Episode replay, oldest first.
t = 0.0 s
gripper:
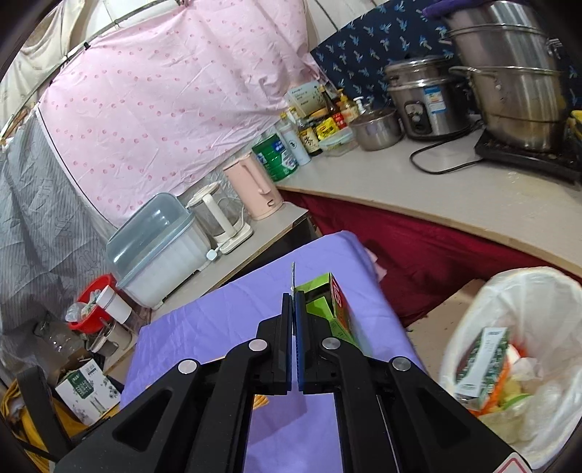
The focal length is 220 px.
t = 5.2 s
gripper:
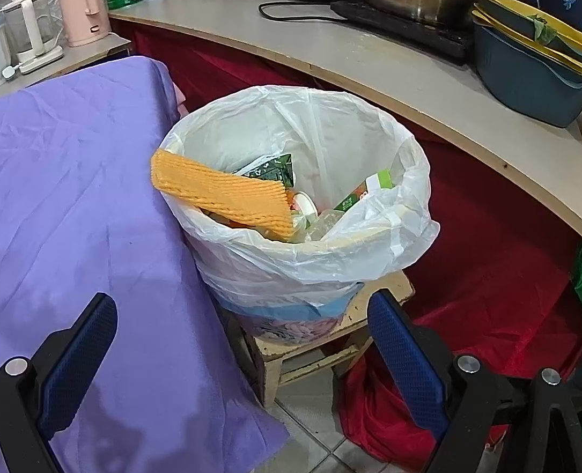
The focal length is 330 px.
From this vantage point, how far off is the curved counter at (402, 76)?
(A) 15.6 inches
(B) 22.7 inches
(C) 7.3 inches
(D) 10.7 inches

A

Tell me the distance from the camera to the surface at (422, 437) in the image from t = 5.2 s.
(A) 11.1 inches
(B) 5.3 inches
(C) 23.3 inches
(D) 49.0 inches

C

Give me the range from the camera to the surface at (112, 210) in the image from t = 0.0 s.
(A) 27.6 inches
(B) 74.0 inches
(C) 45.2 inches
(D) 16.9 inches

A

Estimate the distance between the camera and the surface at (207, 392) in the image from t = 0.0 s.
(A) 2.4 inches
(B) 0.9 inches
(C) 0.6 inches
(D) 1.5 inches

A

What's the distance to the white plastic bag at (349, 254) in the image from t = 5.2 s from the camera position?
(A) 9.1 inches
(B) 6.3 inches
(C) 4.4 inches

A

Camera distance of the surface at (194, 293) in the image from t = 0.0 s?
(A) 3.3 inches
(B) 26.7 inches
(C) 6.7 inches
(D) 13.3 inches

B

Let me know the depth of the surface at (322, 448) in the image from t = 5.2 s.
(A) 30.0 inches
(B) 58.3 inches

A

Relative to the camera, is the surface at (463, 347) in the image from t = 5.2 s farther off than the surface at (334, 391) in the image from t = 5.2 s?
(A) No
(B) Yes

A

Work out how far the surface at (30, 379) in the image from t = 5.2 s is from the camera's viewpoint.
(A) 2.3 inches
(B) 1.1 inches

A

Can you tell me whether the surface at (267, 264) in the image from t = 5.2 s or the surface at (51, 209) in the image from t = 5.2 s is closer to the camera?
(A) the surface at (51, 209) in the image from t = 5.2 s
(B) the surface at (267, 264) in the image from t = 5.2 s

B

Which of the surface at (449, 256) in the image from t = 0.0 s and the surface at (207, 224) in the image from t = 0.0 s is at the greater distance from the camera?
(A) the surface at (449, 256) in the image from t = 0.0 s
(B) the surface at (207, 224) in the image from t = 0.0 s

B

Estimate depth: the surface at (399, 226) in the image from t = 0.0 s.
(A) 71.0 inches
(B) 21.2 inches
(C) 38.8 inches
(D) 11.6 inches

B

